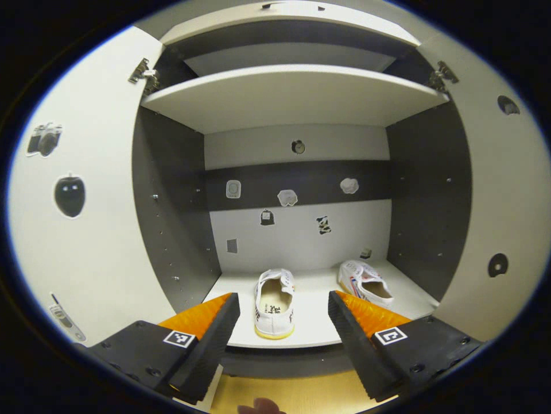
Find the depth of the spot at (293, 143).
It's roughly 0.420 m from the lens.

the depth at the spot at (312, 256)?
That's 0.467 m.

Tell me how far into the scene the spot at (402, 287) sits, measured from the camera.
The spot at (402, 287) sits about 0.296 m away.

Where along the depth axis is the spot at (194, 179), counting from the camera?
Estimated at 0.385 m.

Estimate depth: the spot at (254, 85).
Maybe 0.220 m.

